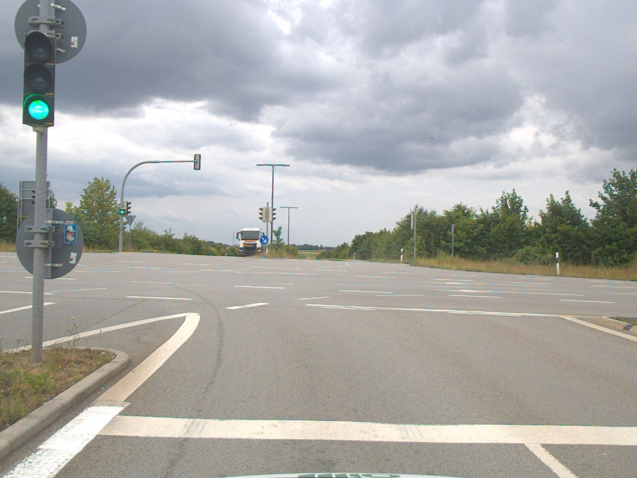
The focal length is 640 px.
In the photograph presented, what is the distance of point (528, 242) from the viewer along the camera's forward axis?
152 ft

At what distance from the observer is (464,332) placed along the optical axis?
422 inches

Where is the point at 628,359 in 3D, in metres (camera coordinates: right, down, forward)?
(4.13, 1.53, 8.60)

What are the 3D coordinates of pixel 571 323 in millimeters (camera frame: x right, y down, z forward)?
(4843, 1535, 12319)

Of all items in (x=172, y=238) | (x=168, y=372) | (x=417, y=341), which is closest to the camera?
(x=168, y=372)

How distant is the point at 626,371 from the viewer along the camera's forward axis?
7800 mm

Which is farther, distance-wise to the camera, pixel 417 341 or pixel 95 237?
pixel 95 237

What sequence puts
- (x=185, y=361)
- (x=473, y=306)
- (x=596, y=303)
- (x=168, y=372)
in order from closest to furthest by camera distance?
1. (x=168, y=372)
2. (x=185, y=361)
3. (x=473, y=306)
4. (x=596, y=303)

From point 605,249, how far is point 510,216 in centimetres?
668

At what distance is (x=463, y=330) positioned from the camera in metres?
11.0

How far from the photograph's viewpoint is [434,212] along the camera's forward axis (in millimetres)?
50723

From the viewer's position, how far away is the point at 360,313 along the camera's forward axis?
12.9m

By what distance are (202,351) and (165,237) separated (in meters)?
57.4

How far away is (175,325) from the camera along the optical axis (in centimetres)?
1040

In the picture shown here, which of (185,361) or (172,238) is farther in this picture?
(172,238)

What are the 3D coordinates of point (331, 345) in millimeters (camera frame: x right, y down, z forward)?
(182, 1441, 9090)

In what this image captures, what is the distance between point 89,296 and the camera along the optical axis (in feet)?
46.7

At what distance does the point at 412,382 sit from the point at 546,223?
134ft

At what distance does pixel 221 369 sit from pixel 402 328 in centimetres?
452

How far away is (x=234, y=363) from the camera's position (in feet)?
25.4

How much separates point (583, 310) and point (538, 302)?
1.85m

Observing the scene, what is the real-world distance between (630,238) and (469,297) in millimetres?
28617
